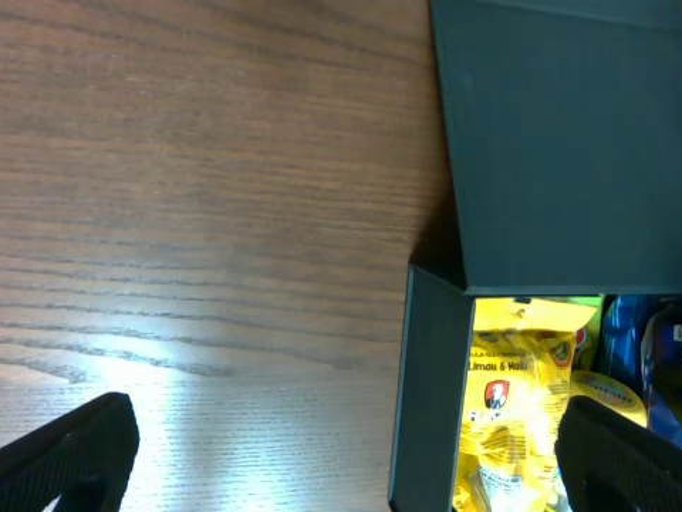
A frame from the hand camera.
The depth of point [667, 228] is 0.26 m.
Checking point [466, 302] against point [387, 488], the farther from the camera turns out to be point [387, 488].
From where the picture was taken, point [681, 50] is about 0.30 m away.
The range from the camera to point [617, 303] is 0.31 m.
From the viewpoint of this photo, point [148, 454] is 0.29 m away.
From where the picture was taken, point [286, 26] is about 0.26 m away.
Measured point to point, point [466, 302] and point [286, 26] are 0.18 m apart.
